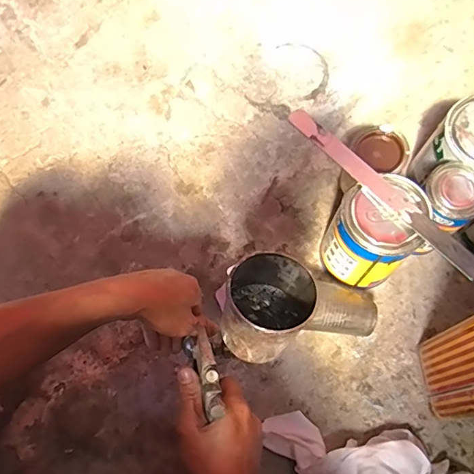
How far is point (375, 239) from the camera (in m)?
0.550
